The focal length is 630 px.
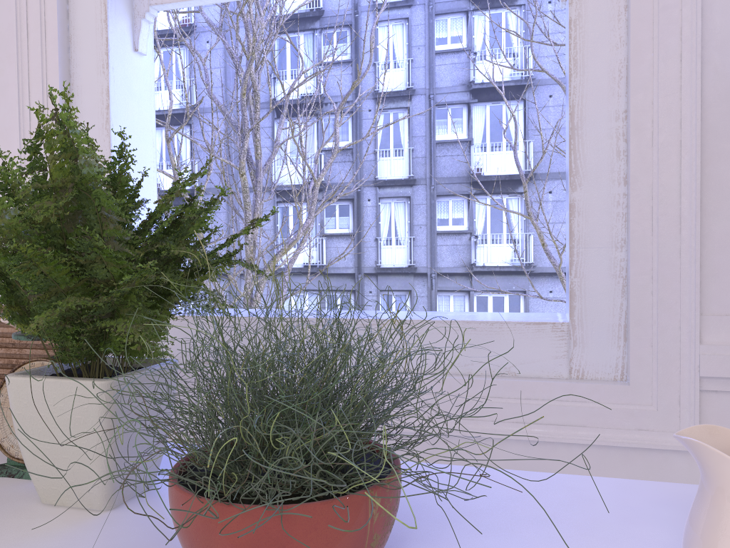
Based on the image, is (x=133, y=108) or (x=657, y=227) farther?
(x=133, y=108)

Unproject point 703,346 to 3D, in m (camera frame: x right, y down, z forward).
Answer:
(0.59, 0.13, 1.10)

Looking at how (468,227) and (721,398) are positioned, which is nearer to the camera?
(721,398)

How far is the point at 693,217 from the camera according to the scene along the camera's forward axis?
1.10 meters

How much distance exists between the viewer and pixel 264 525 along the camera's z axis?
0.54m

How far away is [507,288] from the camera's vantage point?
14.7ft

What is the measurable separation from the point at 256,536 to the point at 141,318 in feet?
1.10

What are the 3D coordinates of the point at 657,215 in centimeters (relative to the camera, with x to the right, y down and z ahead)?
(52, -10, 112)

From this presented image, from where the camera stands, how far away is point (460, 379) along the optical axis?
124 centimetres

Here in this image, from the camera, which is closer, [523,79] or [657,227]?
[657,227]

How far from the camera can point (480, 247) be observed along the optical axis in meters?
4.52

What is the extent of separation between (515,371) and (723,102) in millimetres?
604

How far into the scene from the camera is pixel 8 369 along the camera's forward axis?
1145 millimetres

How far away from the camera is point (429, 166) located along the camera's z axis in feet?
15.1

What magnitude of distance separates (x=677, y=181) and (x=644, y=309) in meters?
0.23

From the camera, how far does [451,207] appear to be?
457cm

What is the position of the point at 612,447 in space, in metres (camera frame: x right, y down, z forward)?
(0.46, 0.32, 1.16)

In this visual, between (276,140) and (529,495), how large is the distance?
3.00 metres

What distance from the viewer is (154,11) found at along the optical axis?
1.57 metres

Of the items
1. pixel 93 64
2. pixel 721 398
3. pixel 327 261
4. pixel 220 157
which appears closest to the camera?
pixel 721 398

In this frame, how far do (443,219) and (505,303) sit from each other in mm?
751

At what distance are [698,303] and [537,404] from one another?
0.34m

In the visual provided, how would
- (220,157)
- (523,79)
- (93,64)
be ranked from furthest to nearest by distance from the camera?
1. (523,79)
2. (220,157)
3. (93,64)
